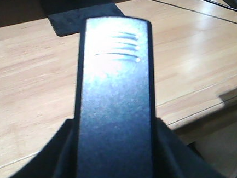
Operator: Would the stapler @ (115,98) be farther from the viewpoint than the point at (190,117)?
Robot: no
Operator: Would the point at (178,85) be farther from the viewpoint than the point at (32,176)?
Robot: yes
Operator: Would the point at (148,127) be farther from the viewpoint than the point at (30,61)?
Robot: no
